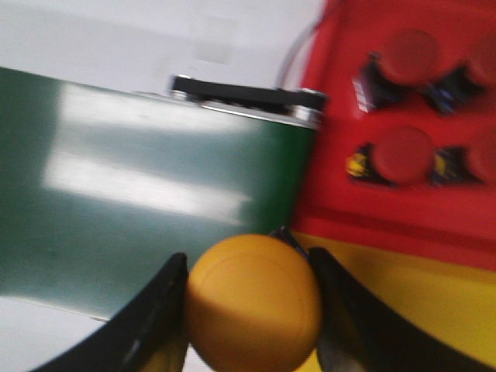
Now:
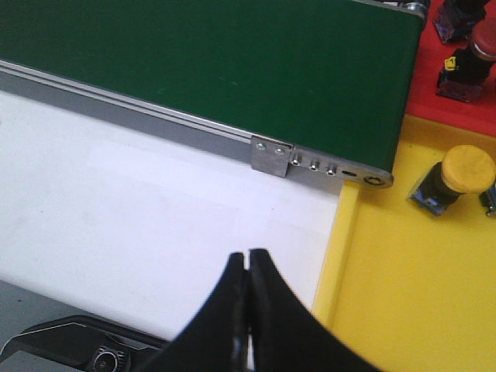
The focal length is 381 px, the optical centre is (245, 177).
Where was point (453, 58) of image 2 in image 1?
[363, 158]
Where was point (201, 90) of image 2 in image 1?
[34, 262]
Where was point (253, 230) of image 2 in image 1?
out of view
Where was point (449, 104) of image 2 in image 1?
[366, 193]
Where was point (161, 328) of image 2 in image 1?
out of view
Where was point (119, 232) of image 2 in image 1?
out of view
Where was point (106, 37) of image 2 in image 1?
out of view
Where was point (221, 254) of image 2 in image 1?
out of view
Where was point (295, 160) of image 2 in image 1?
hidden
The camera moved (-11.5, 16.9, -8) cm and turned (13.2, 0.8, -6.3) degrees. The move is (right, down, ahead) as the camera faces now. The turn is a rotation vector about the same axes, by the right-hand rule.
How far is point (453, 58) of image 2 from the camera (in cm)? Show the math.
Match in image 1: (363, 158)
Lens distortion: small
Without the rotation = (363, 158) rotated by (-13.2, -0.8, 6.3) degrees = (356, 259)
Parallax in y = 259 - 58 = 201 px
Pixels from centre = 259 - 177 = 82 px
Depth = (focal length · move down - pixels from centre · move ahead) / parallax = (381 · 16.9 - 82 · (-8)) / 201 = (6438.9 - (-656)) / 201 = 7094.9 / 201 = 35.3 cm
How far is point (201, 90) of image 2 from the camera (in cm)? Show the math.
Match in image 1: (34, 262)
Lens distortion: small
Without the rotation = (34, 262) rotated by (-13.2, -0.8, 6.3) degrees = (-3, 335)
Parallax in y = 335 - 90 = 245 px
Pixels from centre = 335 - 177 = 158 px
Depth = (focal length · move down - pixels from centre · move ahead) / parallax = (381 · 16.9 - 158 · (-8)) / 245 = (6438.9 - (-1264)) / 245 = 7702.9 / 245 = 31.4 cm
